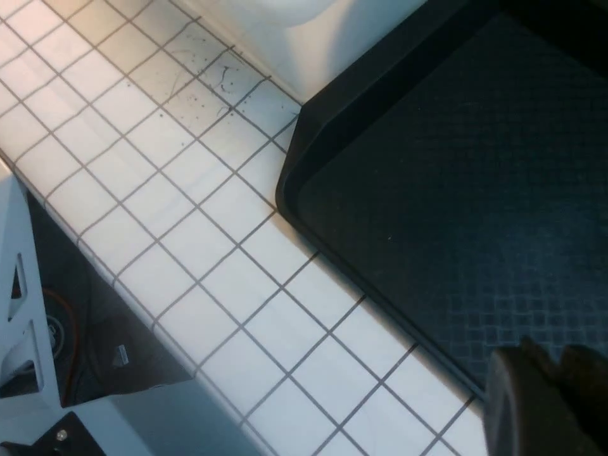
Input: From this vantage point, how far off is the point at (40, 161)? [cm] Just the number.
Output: 47.7
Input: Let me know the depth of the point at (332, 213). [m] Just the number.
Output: 0.421
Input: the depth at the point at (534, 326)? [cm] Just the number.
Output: 37.1
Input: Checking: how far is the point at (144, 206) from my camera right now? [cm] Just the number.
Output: 44.9
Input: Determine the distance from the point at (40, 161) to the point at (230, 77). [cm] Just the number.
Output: 16.9
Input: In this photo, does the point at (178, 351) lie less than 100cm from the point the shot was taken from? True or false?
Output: True
